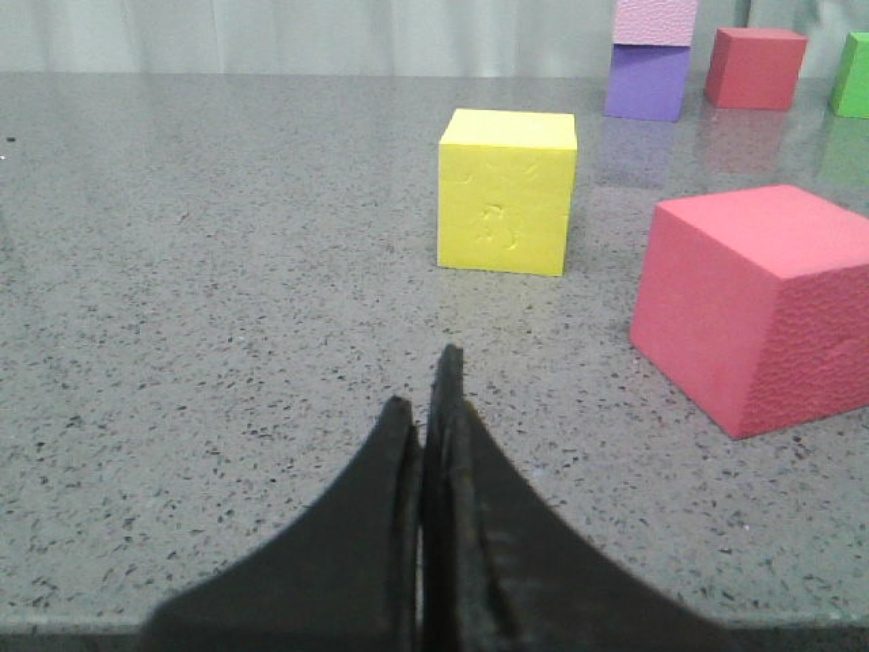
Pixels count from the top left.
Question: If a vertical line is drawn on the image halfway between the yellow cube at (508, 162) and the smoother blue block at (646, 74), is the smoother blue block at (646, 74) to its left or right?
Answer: right

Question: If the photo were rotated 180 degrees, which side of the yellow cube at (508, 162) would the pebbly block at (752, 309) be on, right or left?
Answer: left

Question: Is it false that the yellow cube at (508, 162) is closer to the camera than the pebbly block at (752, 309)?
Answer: yes

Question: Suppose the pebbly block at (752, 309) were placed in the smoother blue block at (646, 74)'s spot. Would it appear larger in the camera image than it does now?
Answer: no

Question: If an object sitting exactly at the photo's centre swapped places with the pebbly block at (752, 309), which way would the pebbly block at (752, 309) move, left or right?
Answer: left

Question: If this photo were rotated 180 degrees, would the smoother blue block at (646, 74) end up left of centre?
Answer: yes

